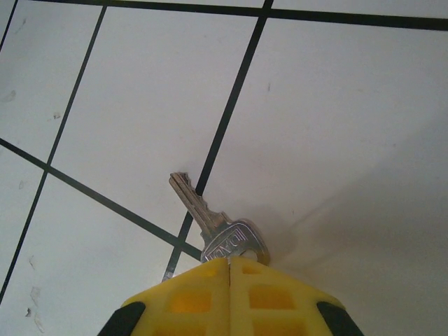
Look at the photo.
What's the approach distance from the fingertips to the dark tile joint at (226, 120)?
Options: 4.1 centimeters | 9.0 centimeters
4.1 centimeters
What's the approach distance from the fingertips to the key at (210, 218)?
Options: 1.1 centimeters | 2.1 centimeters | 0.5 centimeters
2.1 centimeters
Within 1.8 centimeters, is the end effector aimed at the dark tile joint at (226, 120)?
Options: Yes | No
No
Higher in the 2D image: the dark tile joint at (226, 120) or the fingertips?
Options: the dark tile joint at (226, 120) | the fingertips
the dark tile joint at (226, 120)
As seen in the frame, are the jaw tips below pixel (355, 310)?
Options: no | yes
no
